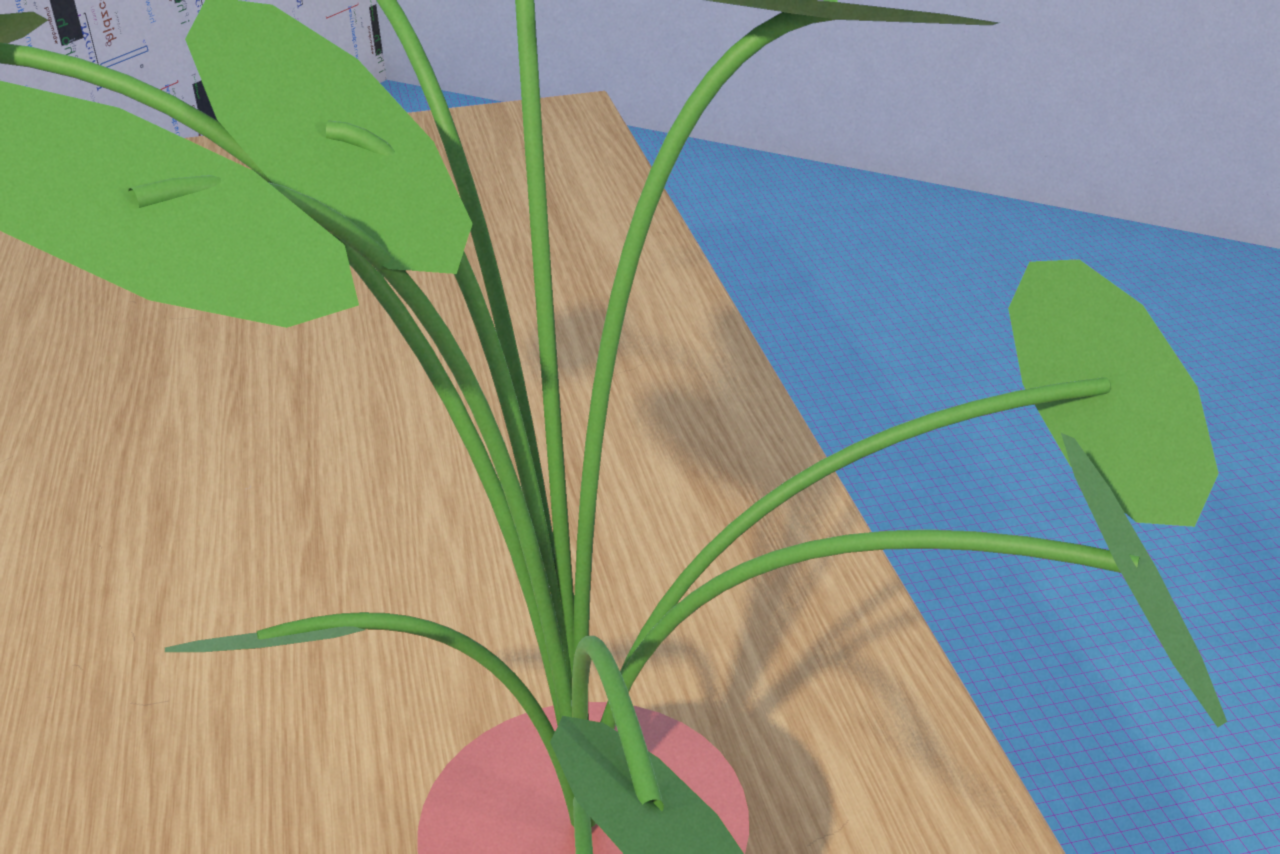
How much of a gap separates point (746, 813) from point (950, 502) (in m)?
1.54

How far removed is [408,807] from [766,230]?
7.113ft

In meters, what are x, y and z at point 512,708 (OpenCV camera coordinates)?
(-0.049, 0.107, 0.538)

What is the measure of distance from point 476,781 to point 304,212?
0.21 meters

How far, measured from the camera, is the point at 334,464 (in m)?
0.68

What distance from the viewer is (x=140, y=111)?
2725 mm

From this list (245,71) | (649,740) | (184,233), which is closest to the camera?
(184,233)

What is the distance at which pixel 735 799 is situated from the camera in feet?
1.28

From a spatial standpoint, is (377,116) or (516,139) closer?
(377,116)

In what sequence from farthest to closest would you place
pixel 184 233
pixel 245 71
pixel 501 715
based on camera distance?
pixel 501 715, pixel 245 71, pixel 184 233

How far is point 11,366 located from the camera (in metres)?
0.77

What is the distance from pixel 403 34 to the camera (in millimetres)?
309

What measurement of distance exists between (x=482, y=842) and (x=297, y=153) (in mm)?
200

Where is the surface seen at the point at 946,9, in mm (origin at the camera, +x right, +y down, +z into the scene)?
(554, -755, 2551)

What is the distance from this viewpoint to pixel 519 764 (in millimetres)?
405

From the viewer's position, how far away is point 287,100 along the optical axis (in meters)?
0.28

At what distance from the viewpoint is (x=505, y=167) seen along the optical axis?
971mm

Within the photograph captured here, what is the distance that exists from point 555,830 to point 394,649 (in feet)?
0.65

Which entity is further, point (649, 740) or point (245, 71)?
point (649, 740)

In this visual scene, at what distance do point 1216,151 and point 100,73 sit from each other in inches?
96.71

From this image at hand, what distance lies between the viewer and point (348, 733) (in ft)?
1.74

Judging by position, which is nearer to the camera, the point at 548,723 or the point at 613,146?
the point at 548,723

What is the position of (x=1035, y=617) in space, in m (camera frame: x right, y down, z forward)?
(0.473, 0.228, 1.686)
